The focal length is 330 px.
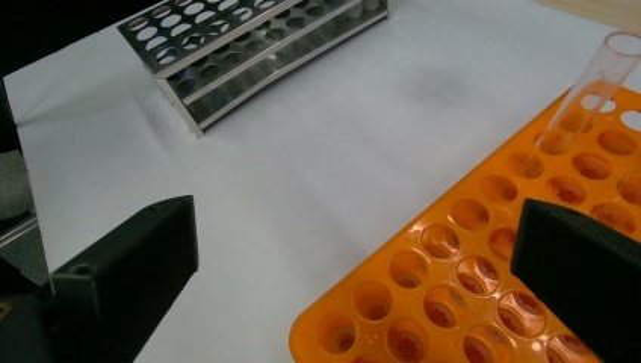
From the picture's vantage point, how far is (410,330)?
147 millimetres

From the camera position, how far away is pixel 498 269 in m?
0.152

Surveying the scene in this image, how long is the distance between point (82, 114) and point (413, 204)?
1.189 ft

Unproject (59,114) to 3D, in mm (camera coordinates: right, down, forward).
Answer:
(-291, -77, 365)

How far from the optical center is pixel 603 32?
0.953 feet

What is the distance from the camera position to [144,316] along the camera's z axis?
69 millimetres

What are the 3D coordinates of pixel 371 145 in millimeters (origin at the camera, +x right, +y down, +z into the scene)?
(42, -30, 266)

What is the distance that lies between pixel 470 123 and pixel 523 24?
0.462 feet

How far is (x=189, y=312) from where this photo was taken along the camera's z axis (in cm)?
21.6

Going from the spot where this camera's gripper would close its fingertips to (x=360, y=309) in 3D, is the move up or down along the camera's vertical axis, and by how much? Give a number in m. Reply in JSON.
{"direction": "down", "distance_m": 0.051}

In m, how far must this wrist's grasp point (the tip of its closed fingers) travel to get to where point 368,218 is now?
0.122

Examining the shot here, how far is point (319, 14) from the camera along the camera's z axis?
0.306 metres

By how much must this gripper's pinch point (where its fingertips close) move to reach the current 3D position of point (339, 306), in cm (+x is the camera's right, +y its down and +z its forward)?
(0.0, 5.0, 4.3)

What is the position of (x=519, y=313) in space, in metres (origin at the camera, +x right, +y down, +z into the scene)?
(0.087, 0.057, 0.142)

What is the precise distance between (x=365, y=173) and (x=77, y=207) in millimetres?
250

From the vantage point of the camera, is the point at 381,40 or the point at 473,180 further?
the point at 381,40

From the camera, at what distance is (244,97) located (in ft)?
1.013

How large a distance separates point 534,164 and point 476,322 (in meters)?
0.096

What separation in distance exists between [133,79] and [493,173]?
387 millimetres

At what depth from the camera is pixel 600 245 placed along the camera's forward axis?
0.215ft

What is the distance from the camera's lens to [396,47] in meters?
0.328

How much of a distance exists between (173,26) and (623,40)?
0.299 meters

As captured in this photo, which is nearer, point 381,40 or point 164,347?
point 164,347

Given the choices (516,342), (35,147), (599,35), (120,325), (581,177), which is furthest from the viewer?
(35,147)

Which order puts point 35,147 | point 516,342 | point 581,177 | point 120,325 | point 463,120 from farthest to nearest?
point 35,147 → point 463,120 → point 581,177 → point 516,342 → point 120,325

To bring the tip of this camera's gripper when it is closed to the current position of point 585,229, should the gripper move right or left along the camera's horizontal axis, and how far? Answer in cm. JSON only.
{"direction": "right", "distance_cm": 4.9}

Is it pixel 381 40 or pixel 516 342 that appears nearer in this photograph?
pixel 516 342
